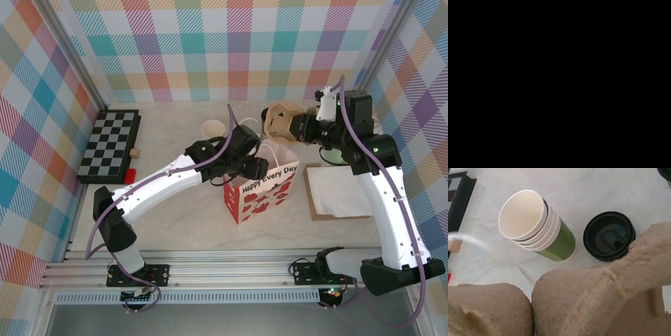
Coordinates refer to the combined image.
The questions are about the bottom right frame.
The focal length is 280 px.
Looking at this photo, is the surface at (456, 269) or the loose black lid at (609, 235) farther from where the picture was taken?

the surface at (456, 269)

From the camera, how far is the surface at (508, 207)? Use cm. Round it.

47cm

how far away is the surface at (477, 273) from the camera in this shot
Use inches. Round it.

26in

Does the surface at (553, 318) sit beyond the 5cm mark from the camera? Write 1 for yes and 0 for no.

1

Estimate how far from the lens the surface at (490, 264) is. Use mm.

649mm

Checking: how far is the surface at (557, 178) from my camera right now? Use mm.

643mm

